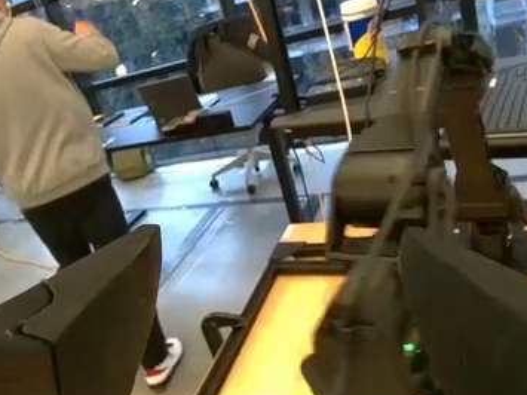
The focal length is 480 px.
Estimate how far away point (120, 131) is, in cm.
270.4
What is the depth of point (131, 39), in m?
4.135
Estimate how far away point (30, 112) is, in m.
1.539
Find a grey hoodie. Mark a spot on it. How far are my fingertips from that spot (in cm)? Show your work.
Where the fingertips would meet: pixel (279, 246), depth ≈ 11.0 cm
Grey hoodie: pixel (14, 113), depth ≈ 152.7 cm
Ahead = object depth - fingertip depth = 152.7 - 11.0 = 141.7 cm
Right of the fingertips ≈ -71.4 cm
Down from the fingertips ≈ -17.4 cm
Straight-line distance = √(ahead² + right² + down²) = √(141.7² + (-71.4)² + (-17.4)²) = 159.6 cm
